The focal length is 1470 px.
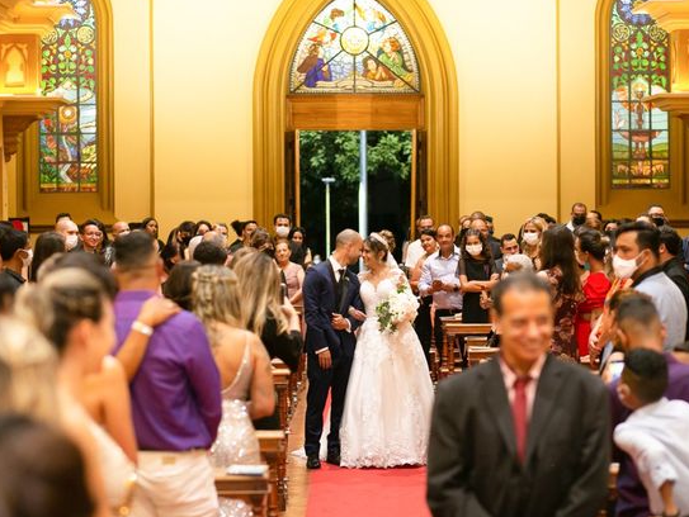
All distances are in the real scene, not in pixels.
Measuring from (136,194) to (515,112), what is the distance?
237 inches

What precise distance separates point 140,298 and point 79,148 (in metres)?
17.5

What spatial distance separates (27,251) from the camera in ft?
33.0

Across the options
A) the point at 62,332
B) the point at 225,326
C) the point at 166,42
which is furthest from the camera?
the point at 166,42

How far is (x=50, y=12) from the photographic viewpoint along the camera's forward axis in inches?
706

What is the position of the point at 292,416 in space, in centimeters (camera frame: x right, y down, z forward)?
(-52, 157, 1460)

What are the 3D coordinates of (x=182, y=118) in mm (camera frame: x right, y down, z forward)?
(-2513, -2170, 22731)

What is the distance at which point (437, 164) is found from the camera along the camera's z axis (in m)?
22.9

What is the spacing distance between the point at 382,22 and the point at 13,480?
21525mm

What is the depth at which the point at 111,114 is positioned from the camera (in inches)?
894

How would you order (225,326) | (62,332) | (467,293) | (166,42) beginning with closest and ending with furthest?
(62,332) → (225,326) → (467,293) → (166,42)

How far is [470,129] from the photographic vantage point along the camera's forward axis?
22907 mm

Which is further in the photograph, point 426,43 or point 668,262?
point 426,43

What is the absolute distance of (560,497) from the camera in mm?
4781

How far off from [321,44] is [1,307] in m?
19.1

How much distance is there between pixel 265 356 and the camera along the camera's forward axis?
704 centimetres

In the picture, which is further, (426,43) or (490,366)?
(426,43)

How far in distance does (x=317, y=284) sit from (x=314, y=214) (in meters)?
14.8

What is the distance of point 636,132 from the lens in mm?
23185

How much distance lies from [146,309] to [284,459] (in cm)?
489

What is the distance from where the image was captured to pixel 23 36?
17823mm

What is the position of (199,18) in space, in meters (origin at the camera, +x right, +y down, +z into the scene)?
(-2.24, -3.72, 22.72)

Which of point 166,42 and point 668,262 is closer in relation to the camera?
point 668,262
